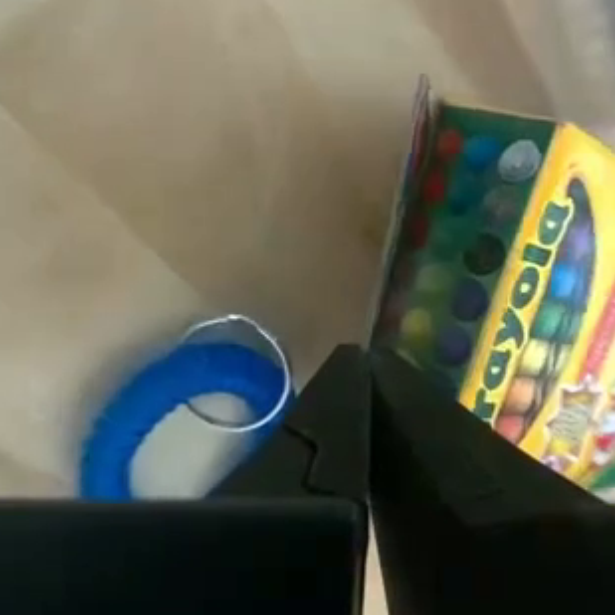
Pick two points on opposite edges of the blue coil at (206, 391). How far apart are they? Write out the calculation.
True span ≈ 4.4 cm
Opposite edges: (82, 445), (285, 358)
Span in the image = √((285 − 82)² + (445 − 358)²) = 221 px
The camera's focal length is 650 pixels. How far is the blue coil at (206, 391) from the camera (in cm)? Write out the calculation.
Distance = focal length × true span / span in the image = 650 × 4.4 / 221 = 12.9 cm
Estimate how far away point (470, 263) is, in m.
0.120
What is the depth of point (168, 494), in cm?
13.6
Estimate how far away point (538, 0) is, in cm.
14.7
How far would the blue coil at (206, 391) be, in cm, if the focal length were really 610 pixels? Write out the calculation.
Distance = focal length × true span / span in the image = 610 × 4.4 / 221 = 12.1 cm
